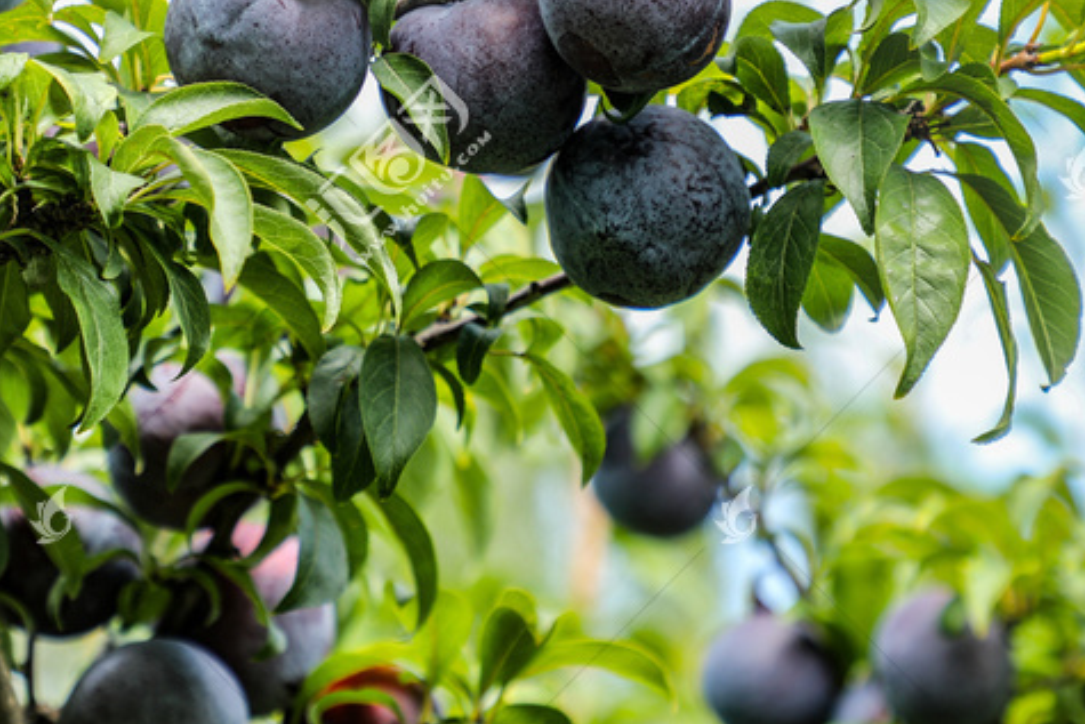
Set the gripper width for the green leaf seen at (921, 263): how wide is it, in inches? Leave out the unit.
0.8

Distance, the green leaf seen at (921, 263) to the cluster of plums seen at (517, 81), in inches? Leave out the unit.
4.3

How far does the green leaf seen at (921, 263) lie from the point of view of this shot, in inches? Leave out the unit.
18.8

